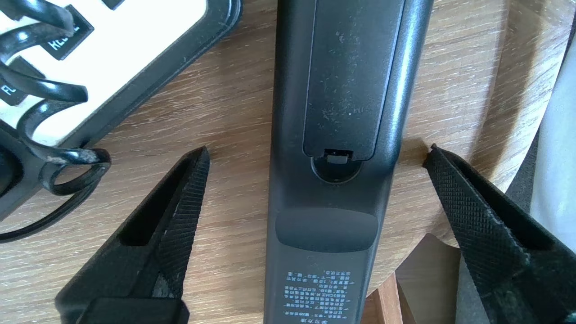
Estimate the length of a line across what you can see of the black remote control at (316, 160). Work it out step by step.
Real span ≈ 4.7 cm
Endpoints: (270, 158), (396, 164)
Span in pixels = √((396 - 270)² + (164 - 158)²) = 126 px
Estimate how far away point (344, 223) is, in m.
0.117
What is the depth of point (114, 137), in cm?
13.0
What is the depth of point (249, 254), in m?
0.153
